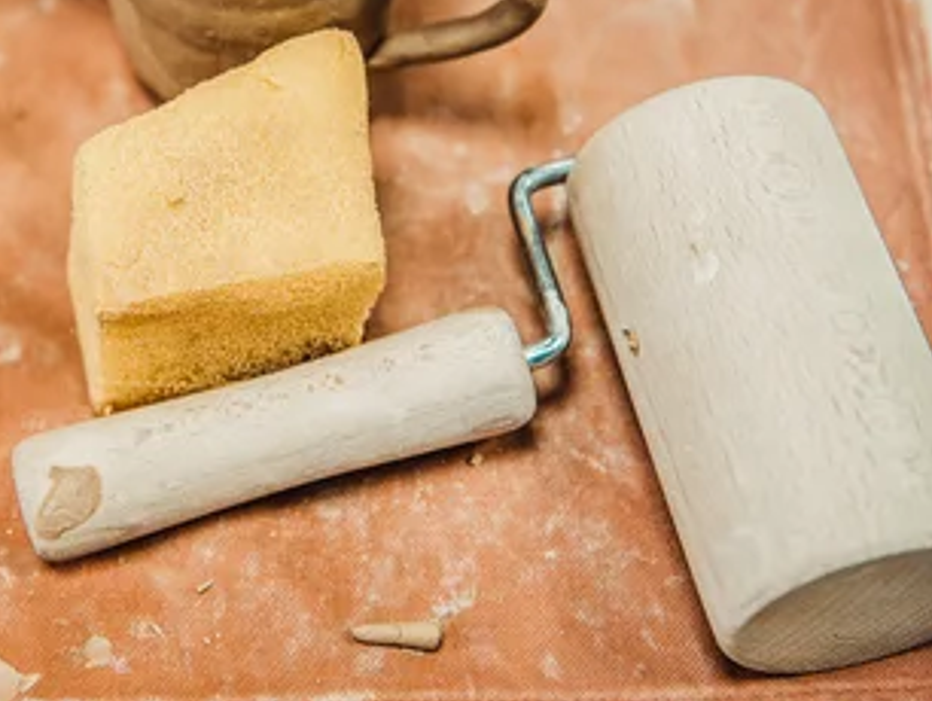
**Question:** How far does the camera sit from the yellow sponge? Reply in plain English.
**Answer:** 54 cm, roughly.

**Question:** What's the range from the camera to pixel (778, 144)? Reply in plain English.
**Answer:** The depth is 54 cm.

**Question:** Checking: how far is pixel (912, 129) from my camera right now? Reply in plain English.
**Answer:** It's about 61 cm away.

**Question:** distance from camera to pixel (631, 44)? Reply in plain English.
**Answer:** Around 63 cm.

